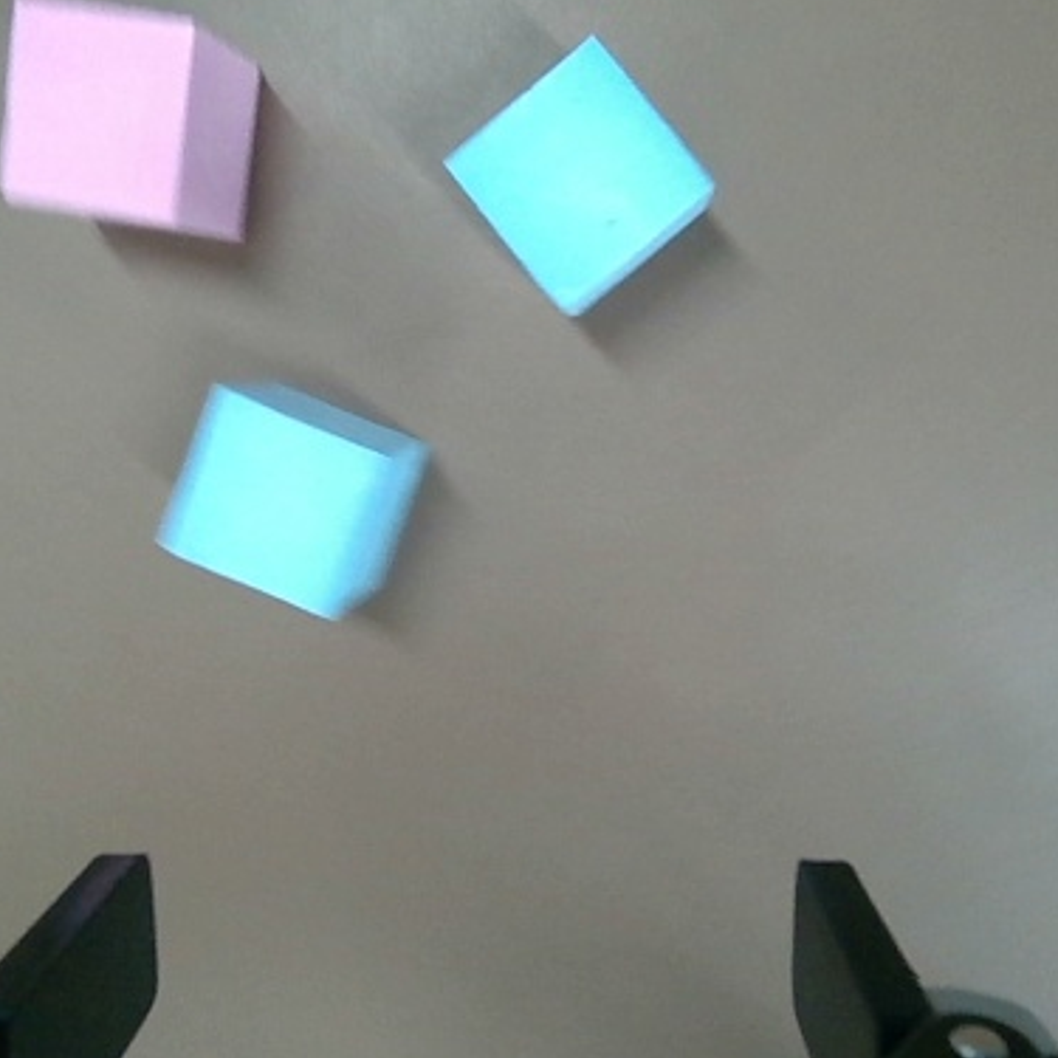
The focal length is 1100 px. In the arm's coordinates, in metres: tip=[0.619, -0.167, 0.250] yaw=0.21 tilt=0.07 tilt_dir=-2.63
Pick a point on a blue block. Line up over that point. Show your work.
Blue block: at (579, 173)
Spot straight below the gripper: (563, 597)
Offset right in the picture ≈ 0.011 m
Offset up in the picture ≈ 0.145 m
Picture right, in the arm's axes = (cos(yaw), sin(yaw)) = (cos(0.21), sin(0.21)) = (0.978, 0.208)
Picture up, in the arm's axes = (-sin(yaw), cos(yaw)) = (-0.208, 0.978)
Move = offset right * picture right + offset up * picture up = 0.011 * (0.978, 0.208) + 0.145 * (-0.208, 0.978) = (-0.019, 0.144) m
Goal = tip + move = (0.619, -0.167) + (-0.019, 0.144) = (0.600, -0.023) m
Length of the move = sqrt((-0.019)^2 + 0.144^2) = 0.145 m
Already lined up (within 0.02 m)? 0.145 >= 0.02, so no
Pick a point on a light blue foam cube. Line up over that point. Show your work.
Light blue foam cube: at (292, 497)
Spot straight below the gripper: (563, 597)
Offset right in the picture ≈ -0.085 m
Offset up in the picture ≈ 0.046 m
Picture right, in the arm's axes = (cos(yaw), sin(yaw)) = (cos(0.21), sin(0.21)) = (0.978, 0.208)
Picture up, in the arm's axes = (-sin(yaw), cos(yaw)) = (-0.208, 0.978)
Move = offset right * picture right + offset up * picture up = -0.085 * (0.978, 0.208) + 0.046 * (-0.208, 0.978) = (-0.093, 0.027) m
Goal = tip + move = (0.619, -0.167) + (-0.093, 0.027) = (0.526, -0.140) m
Length of the move = sqrt((-0.093)^2 + 0.027^2) = 0.097 m
Already lined up (within 0.02 m)? 0.097 >= 0.02, so no
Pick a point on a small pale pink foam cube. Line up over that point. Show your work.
Small pale pink foam cube: at (128, 102)
Spot straight below the gripper: (563, 597)
Offset right in the picture ≈ -0.132 m
Offset up in the picture ≈ 0.172 m
Picture right, in the arm's axes = (cos(yaw), sin(yaw)) = (cos(0.21), sin(0.21)) = (0.978, 0.208)
Picture up, in the arm's axes = (-sin(yaw), cos(yaw)) = (-0.208, 0.978)
Move = offset right * picture right + offset up * picture up = -0.132 * (0.978, 0.208) + 0.172 * (-0.208, 0.978) = (-0.165, 0.141) m
Goal = tip + move = (0.619, -0.167) + (-0.165, 0.141) = (0.454, -0.026) m
Length of the move = sqrt((-0.165)^2 + 0.141^2) = 0.217 m
Already lined up (within 0.02 m)? 0.217 >= 0.02, so no
